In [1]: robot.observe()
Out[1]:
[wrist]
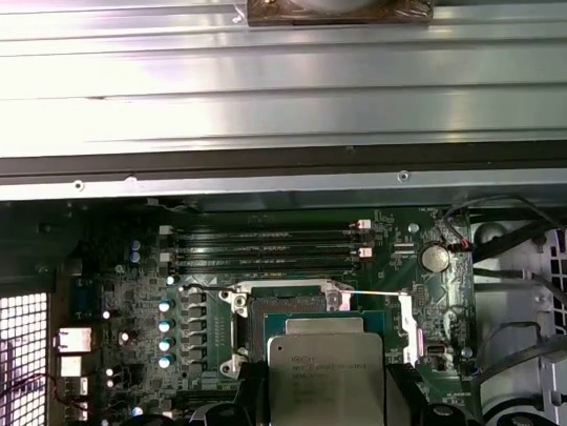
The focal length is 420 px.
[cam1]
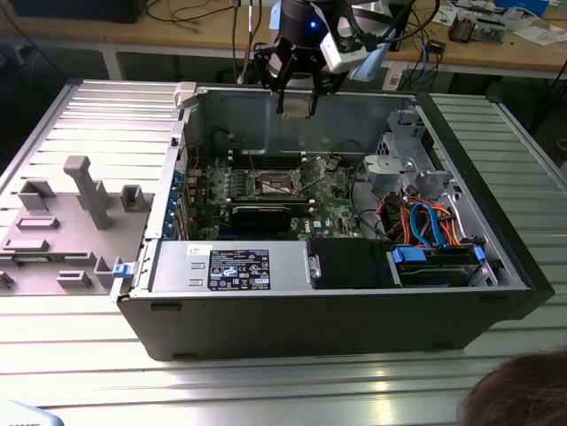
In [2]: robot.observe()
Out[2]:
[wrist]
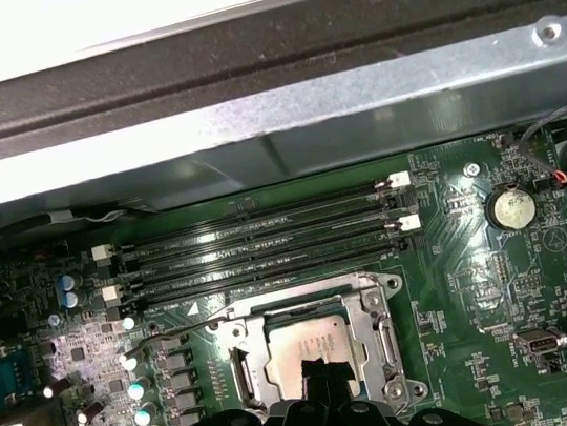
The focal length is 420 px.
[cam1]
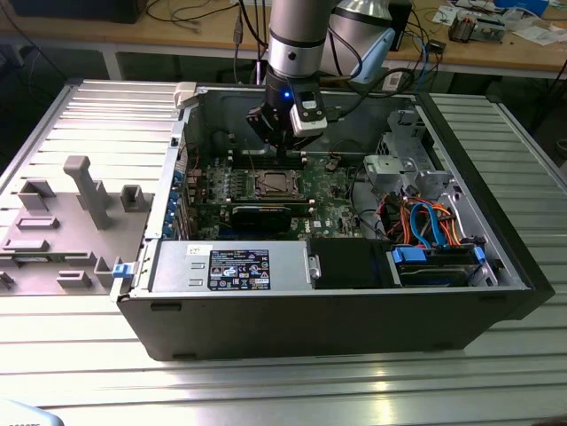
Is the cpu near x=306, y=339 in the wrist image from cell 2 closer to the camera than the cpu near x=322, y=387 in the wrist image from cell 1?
no
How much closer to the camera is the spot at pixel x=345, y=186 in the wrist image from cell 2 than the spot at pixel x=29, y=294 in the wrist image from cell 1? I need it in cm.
6.6
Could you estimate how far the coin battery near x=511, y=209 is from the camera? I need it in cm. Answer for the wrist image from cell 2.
19.8
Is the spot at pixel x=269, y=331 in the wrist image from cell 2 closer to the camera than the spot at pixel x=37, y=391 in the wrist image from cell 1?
yes
